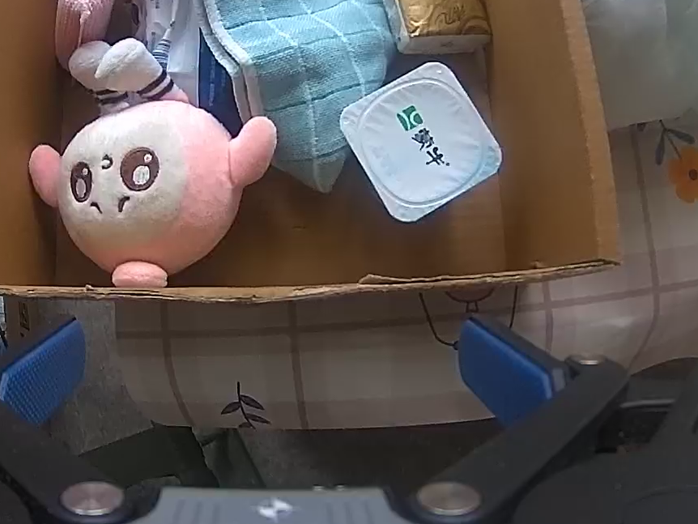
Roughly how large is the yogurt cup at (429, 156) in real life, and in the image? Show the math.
Actual size ~ 6.4 cm
Endpoints: (387, 84), (455, 199)
Size in the image = sqrt((455 - 387)**2 + (199 - 84)**2) = 134 px
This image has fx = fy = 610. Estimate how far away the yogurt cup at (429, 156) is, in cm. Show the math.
Distance = focal length * actual size / size in the image = 610 * 6.4 / 134 = 29.1 cm
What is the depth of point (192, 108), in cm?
29.3
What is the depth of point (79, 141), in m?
0.29
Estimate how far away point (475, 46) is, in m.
0.34
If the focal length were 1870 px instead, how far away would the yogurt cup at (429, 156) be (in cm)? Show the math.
Distance = focal length * actual size / size in the image = 1870 * 6.4 / 134 = 89.3 cm
